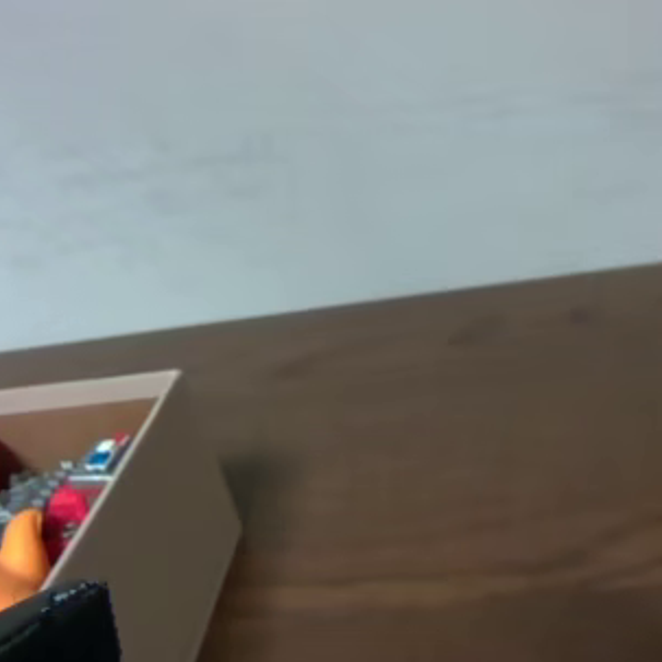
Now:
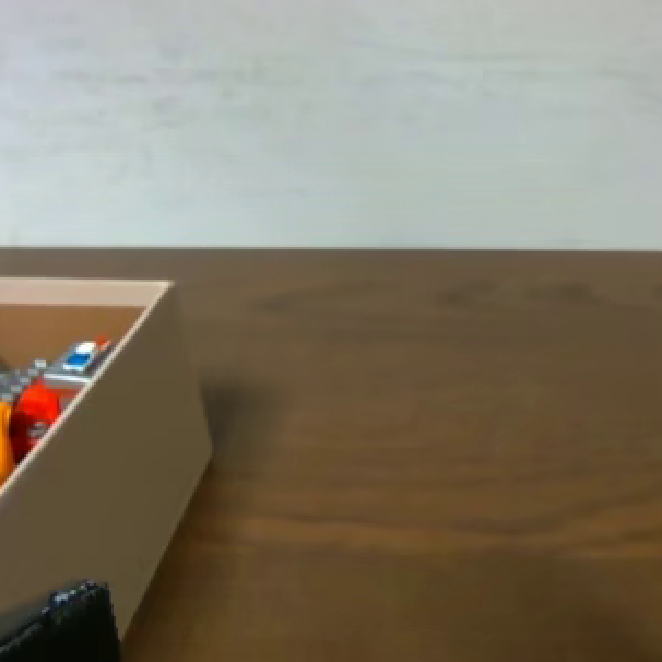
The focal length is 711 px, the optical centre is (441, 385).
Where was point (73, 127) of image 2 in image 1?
[77, 227]
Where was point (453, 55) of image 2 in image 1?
[427, 106]
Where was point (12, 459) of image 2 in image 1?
[46, 564]
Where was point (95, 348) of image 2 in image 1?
[114, 445]
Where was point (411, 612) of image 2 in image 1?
out of view
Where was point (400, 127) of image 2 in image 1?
[387, 181]
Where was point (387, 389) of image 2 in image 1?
[405, 441]
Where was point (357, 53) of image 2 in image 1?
[335, 118]
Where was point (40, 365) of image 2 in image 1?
[66, 467]
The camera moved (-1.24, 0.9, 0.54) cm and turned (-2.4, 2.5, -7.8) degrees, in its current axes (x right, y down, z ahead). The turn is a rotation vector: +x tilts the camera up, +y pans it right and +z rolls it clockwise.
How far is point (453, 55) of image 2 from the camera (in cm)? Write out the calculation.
In image 1: (427, 106)
Lens distortion: small
Without the rotation = (427, 106) rotated by (2.4, -2.5, 7.8) degrees = (436, 69)
Parallax in x = 436 − 453 = -17 px
Pixels from centre = 436 − 441 = -5 px
Depth = (focal length × move right − pixels from centre × move ahead) / parallax = (711 × (-1.24) − (-5) × 0.54) / (-17) = (-881.64 − (-2.7)) / (-17) = -878.94 / (-17) = 51.7 cm
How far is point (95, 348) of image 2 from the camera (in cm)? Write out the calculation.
In image 1: (114, 445)
Lens distortion: small
Without the rotation = (114, 445) rotated by (2.4, -2.5, 7.8) degrees = (73, 368)
Parallax in x = 73 − 95 = -22 px
Pixels from centre = 73 − 441 = -368 px
Depth = (focal length × move right − pixels from centre × move ahead) / parallax = (711 × (-1.24) − (-368) × 0.54) / (-22) = (-881.64 − (-198.72)) / (-22) = -682.92 / (-22) = 31.0 cm
